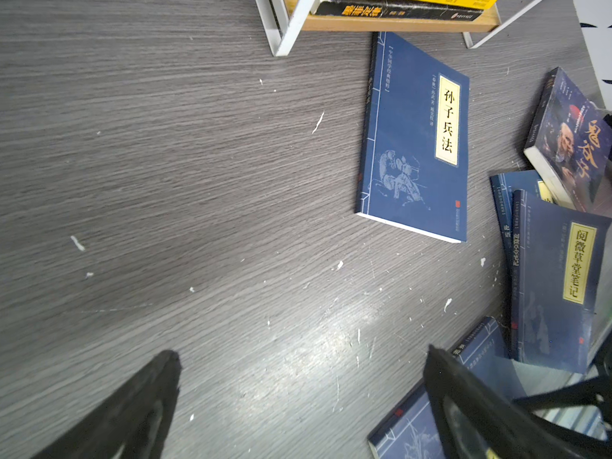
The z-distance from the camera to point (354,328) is 21.9 cm.
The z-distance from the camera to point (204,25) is 18.6 cm.
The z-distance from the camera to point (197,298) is 16.8 cm.
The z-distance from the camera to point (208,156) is 17.9 cm.
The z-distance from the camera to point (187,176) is 17.2 cm.
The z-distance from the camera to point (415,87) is 26.8 cm.
